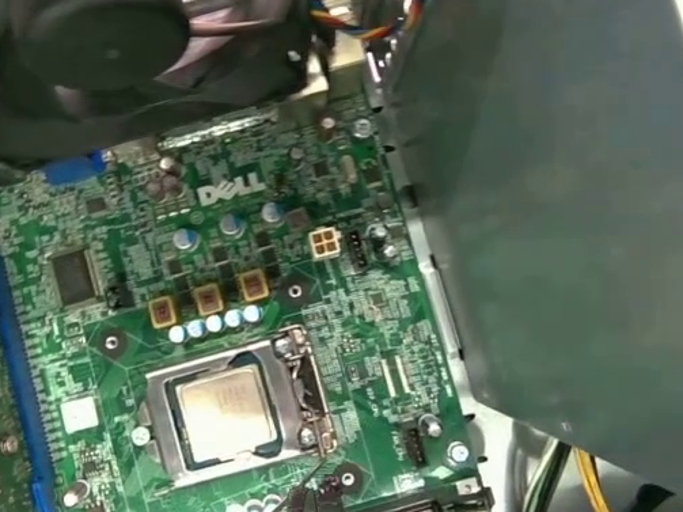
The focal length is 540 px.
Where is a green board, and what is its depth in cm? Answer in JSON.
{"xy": [367, 318], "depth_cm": 21.1}
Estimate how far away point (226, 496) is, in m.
0.207
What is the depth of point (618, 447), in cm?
11.8
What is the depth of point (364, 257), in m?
0.206
